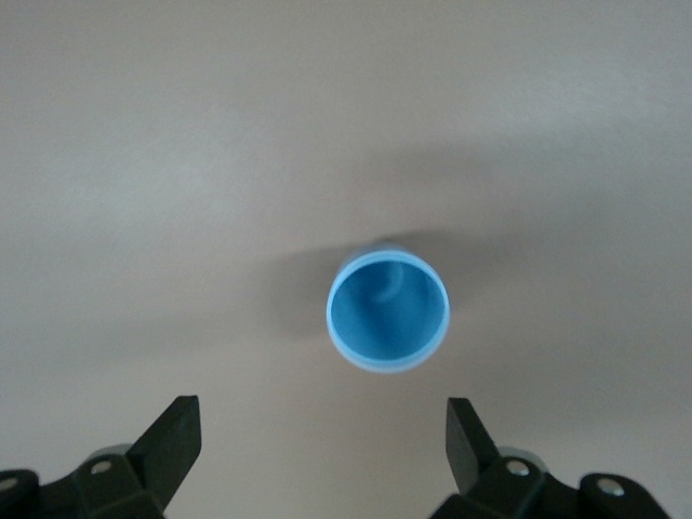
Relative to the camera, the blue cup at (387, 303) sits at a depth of 356 millimeters.
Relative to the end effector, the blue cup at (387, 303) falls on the right.
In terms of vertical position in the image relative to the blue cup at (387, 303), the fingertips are further down.
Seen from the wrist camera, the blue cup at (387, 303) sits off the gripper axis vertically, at 12 millimeters up.
